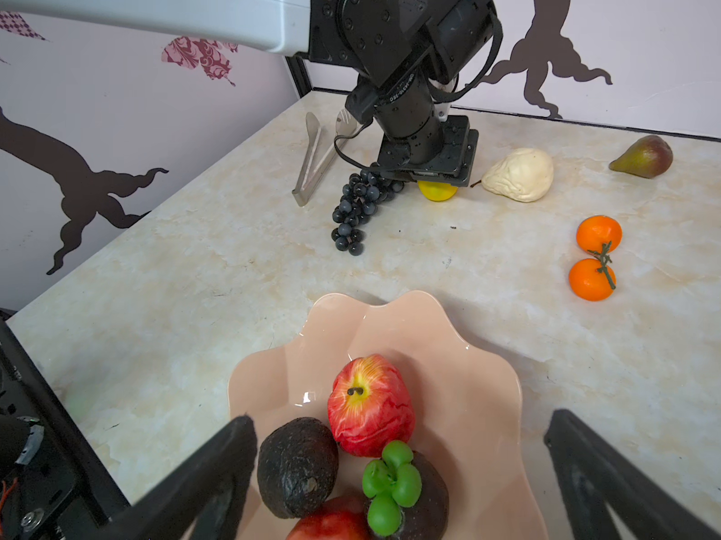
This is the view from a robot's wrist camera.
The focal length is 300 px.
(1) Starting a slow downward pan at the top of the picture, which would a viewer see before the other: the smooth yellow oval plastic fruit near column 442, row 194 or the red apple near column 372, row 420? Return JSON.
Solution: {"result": "the smooth yellow oval plastic fruit"}
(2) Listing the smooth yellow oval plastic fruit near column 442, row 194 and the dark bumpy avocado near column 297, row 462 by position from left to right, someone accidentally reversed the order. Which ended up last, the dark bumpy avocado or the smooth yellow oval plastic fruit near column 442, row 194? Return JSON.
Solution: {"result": "the dark bumpy avocado"}
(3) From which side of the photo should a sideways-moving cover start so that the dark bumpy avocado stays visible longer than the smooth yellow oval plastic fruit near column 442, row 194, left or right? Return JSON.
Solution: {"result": "right"}
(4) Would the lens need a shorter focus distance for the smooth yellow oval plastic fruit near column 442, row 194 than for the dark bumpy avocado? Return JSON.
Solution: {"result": "no"}
